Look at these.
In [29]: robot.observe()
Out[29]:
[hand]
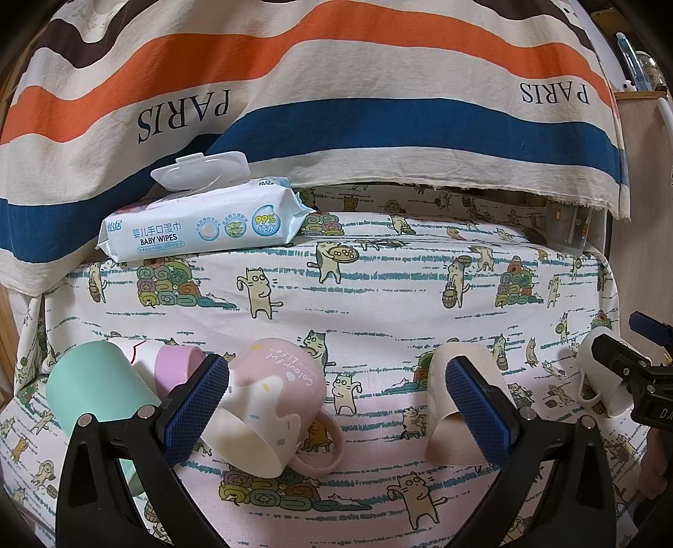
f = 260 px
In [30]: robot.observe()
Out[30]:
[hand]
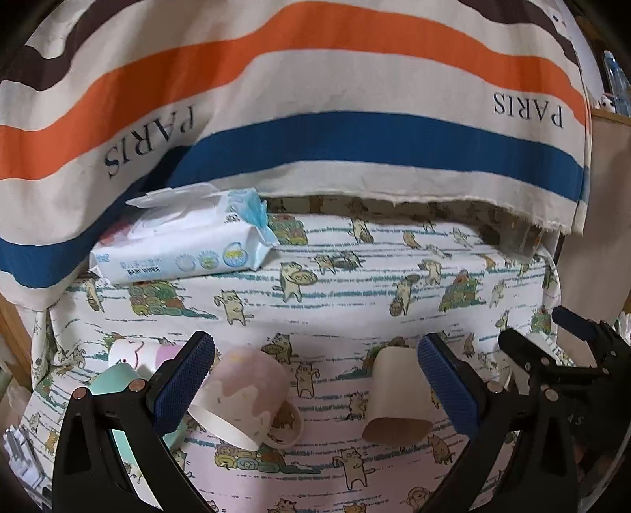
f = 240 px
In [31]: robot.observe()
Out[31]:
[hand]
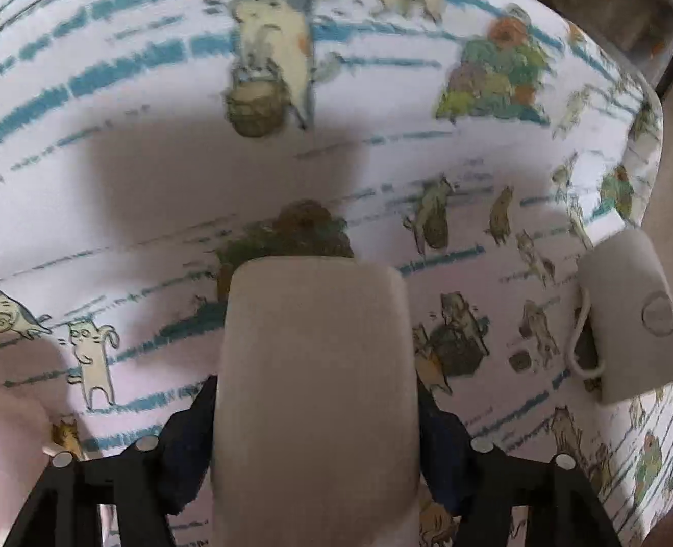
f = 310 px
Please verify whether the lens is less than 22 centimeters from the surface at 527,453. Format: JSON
{"value": true}
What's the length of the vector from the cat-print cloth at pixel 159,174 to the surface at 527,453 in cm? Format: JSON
{"value_cm": 22.1}
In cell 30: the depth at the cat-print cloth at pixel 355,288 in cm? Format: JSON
{"value_cm": 26.1}
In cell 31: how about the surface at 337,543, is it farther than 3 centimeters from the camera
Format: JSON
{"value": true}
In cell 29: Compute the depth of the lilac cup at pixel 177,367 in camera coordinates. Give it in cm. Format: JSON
{"value_cm": 18.9}
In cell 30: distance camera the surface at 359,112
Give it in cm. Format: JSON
{"value_cm": 23.3}
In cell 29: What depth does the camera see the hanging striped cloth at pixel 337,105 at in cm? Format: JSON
{"value_cm": 24.1}
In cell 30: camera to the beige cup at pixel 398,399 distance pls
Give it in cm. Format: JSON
{"value_cm": 19.7}
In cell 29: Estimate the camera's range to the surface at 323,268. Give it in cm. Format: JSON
{"value_cm": 22.8}
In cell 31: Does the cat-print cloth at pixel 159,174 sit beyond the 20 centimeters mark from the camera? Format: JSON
{"value": false}
